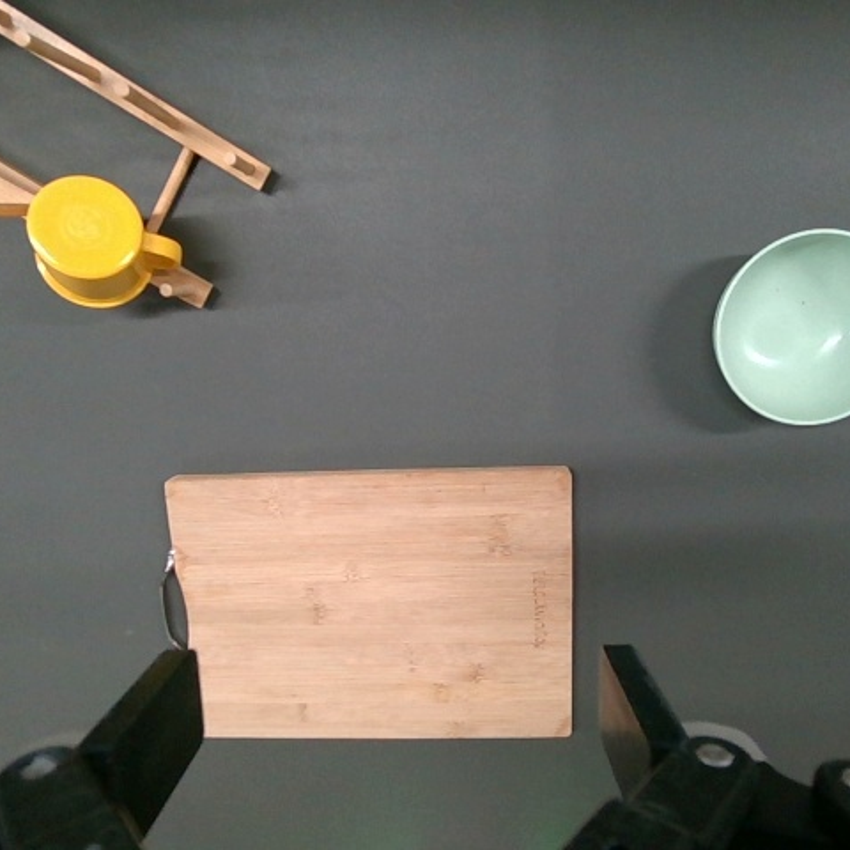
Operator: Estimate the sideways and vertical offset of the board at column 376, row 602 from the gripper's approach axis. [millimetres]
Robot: Left 49 millimetres, down 115 millimetres.
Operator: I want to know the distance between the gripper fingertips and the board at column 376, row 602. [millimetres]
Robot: 418 millimetres.
